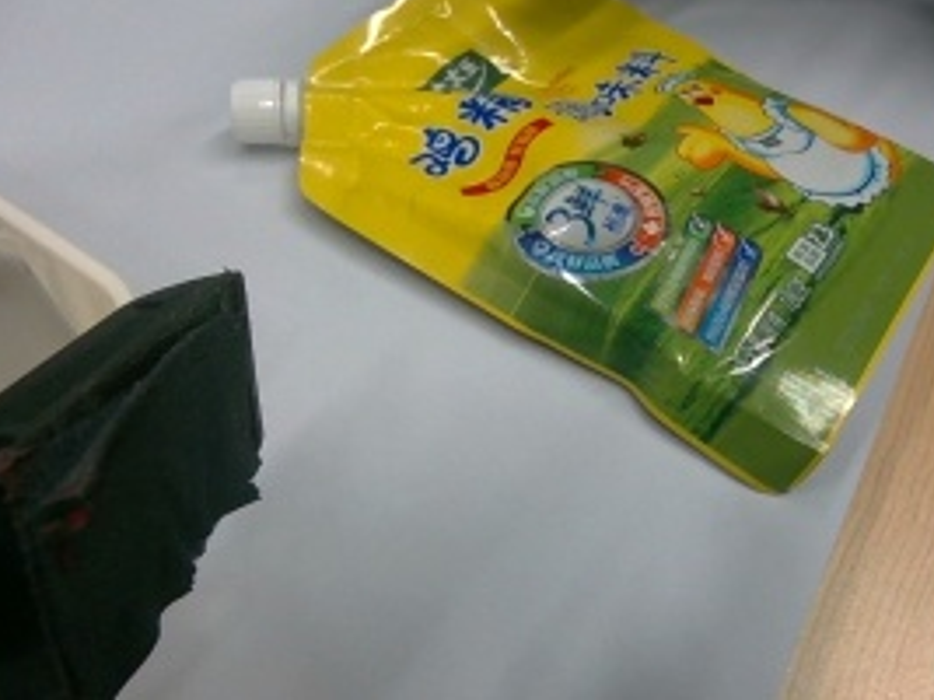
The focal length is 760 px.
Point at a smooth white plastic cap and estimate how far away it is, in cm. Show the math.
Pixel: (260, 96)
Endpoints: (232, 112), (299, 112)
Size in pixels = 299 - 232 = 67 px
Physical size ≈ 1.9 cm
Distance from the camera = focal length × physical size / size in pixels = 760 × 1.9 / 67 = 21.6 cm
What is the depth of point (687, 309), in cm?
18.1
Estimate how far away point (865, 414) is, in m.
0.187
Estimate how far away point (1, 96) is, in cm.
25.2
